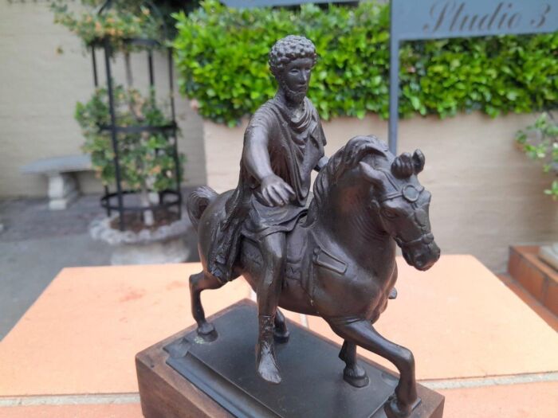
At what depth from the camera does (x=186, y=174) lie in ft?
18.6

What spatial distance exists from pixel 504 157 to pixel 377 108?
1.03 meters

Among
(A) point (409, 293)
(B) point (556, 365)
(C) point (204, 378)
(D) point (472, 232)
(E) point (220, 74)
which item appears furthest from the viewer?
(D) point (472, 232)

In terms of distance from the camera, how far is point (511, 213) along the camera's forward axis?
318 cm

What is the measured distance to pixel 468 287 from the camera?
2156mm

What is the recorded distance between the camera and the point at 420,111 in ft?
9.54

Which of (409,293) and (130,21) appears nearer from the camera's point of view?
(409,293)

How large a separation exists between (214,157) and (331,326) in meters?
2.16

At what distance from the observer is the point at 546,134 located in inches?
108

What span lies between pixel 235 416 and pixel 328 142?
220cm

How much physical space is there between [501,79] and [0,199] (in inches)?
230

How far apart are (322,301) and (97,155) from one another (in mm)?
2718

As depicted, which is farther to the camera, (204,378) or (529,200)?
(529,200)

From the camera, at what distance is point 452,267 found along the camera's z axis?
237 centimetres

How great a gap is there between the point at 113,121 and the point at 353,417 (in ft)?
8.57

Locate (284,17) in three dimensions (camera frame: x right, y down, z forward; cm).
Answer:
(3, -125, 279)

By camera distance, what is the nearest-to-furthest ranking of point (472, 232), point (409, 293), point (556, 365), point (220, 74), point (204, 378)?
point (204, 378), point (556, 365), point (409, 293), point (220, 74), point (472, 232)

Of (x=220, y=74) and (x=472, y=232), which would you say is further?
(x=472, y=232)

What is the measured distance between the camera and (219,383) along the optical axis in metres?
1.25

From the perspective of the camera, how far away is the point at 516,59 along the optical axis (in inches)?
111

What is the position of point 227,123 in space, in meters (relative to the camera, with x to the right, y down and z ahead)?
(-0.36, -0.59, 2.98)

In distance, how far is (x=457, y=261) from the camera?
245 centimetres

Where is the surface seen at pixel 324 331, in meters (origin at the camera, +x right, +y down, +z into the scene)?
(0.19, 0.52, 1.80)
